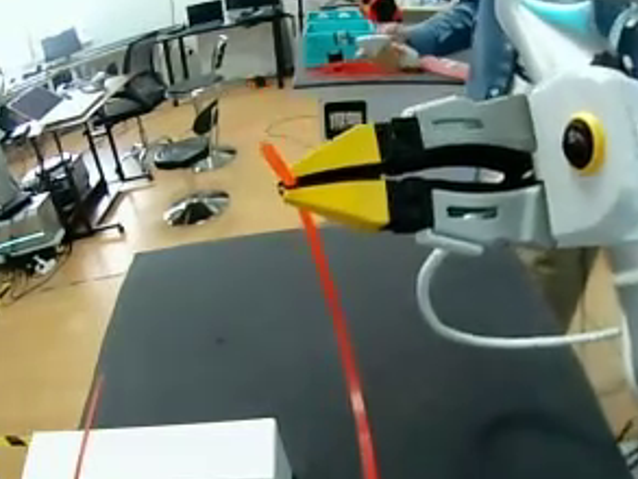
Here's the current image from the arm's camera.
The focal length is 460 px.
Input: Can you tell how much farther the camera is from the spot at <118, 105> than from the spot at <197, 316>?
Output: roughly 203.0 cm
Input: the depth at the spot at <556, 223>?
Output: roughly 20.0 cm
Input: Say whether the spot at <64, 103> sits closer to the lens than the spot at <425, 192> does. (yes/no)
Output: no
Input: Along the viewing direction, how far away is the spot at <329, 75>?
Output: roughly 172.8 cm
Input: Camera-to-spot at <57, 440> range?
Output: roughly 39.1 cm
